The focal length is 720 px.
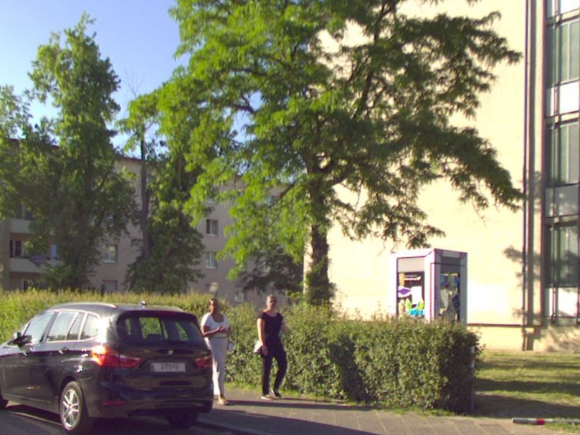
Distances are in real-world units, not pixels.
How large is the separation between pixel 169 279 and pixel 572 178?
24.7 meters

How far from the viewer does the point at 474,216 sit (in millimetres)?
21791

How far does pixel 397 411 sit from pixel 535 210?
11.6m

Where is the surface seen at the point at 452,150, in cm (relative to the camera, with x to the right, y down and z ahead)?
(348, -137, 1644)

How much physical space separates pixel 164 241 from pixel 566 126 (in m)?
24.4

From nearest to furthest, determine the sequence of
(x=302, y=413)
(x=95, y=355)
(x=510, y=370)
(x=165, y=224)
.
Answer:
1. (x=95, y=355)
2. (x=302, y=413)
3. (x=510, y=370)
4. (x=165, y=224)

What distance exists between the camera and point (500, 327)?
68.7 ft

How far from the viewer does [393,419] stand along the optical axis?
32.6 ft

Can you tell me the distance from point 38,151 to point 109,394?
38849 millimetres

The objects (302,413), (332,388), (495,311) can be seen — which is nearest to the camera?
(302,413)

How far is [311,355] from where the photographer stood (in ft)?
39.8

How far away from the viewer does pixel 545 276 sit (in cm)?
2033

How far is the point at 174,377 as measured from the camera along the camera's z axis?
326 inches

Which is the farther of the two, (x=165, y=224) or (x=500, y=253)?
(x=165, y=224)

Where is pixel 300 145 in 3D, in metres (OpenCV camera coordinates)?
(0.16, -1.35, 14.25)

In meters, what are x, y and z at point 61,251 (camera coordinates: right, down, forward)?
(-14.20, 1.97, 43.10)

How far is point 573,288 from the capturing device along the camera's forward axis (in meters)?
19.7

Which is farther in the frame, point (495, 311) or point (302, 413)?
point (495, 311)

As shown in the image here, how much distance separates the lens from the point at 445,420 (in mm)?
9708

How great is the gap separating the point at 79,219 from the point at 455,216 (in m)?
27.7

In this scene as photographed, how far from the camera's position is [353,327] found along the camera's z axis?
11.7m

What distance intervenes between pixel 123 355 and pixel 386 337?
4532 millimetres

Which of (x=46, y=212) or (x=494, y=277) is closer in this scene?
(x=494, y=277)
